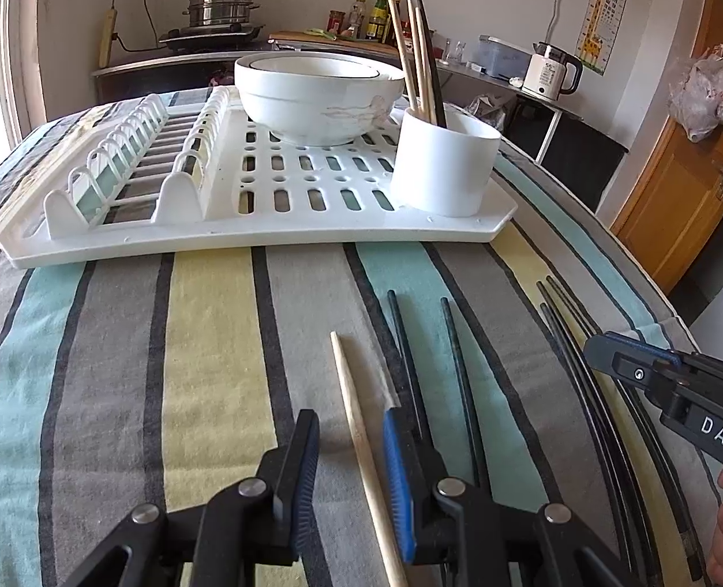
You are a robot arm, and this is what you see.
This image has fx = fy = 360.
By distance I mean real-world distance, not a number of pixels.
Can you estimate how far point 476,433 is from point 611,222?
224.9cm
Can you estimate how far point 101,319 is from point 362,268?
13.9cm
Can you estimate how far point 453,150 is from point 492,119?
151.5cm
